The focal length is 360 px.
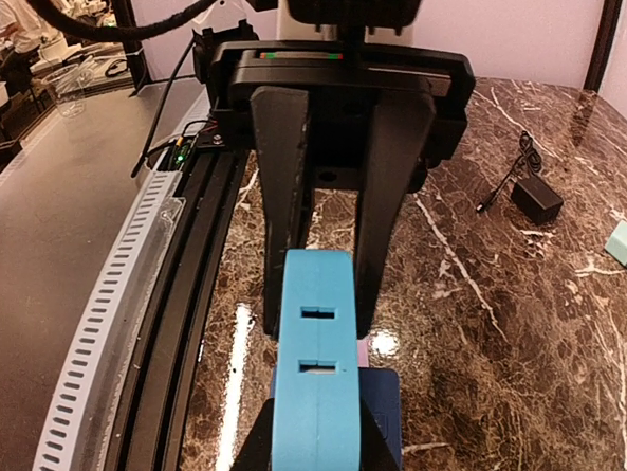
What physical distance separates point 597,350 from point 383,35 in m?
0.296

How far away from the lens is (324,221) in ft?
1.169

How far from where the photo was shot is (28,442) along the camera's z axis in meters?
0.199

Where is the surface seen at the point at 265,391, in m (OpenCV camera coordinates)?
(-0.034, 0.111, 0.242)

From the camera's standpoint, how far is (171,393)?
0.797 feet

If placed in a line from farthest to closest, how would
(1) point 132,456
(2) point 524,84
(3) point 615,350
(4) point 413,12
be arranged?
(2) point 524,84 > (3) point 615,350 > (1) point 132,456 > (4) point 413,12

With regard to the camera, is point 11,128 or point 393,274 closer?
point 393,274

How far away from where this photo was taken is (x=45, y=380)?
240 mm

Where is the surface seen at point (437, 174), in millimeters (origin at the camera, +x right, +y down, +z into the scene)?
(143, -71, 400)

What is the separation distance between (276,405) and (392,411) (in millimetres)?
102

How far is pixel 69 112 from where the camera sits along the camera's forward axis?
2.050 feet

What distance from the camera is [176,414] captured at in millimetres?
229

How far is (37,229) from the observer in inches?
14.80

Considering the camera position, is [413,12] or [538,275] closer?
[413,12]

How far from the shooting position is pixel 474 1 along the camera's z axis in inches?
21.50

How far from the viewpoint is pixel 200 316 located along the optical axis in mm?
287

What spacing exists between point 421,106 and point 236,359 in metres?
0.222

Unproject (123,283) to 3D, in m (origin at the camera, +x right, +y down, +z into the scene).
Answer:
(-0.181, 0.046, 0.311)

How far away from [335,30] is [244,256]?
0.238 m

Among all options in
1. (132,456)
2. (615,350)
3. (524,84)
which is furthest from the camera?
(524,84)

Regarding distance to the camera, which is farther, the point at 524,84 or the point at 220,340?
the point at 524,84

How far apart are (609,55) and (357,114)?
2.797 feet

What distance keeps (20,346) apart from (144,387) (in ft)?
0.500
